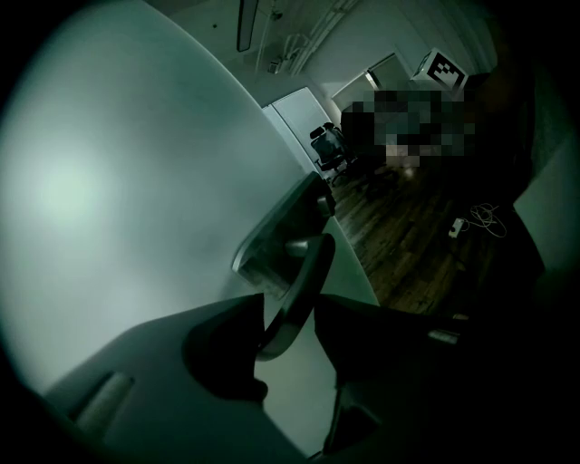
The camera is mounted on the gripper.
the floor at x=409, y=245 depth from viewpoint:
0.94 metres
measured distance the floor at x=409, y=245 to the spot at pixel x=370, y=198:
0.90 metres
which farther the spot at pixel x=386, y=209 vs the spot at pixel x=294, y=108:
the spot at pixel x=294, y=108
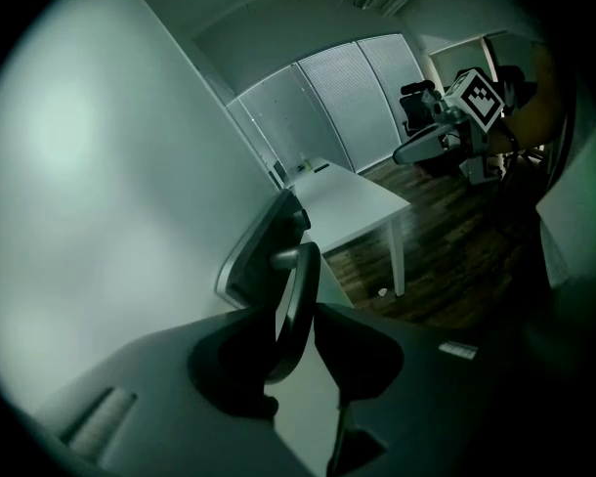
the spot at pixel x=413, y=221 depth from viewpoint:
1.19 metres
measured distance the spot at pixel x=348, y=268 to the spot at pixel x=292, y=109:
2.50 metres
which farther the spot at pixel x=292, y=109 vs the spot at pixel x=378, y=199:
the spot at pixel x=292, y=109
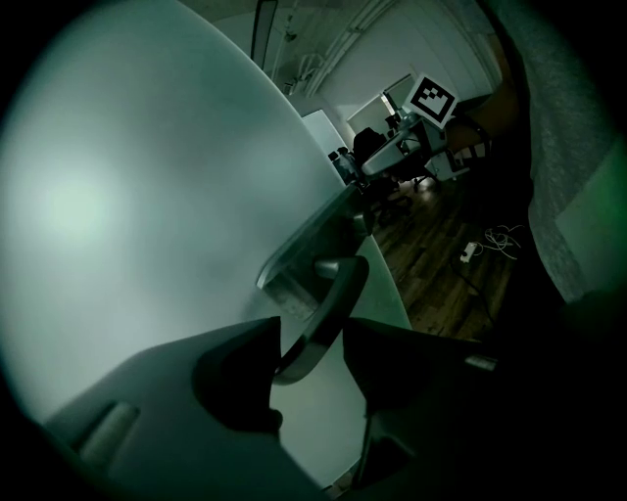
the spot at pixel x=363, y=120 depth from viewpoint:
2.73 metres
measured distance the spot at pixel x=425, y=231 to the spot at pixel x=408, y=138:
1.54 metres
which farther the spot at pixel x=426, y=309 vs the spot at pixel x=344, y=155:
the spot at pixel x=344, y=155
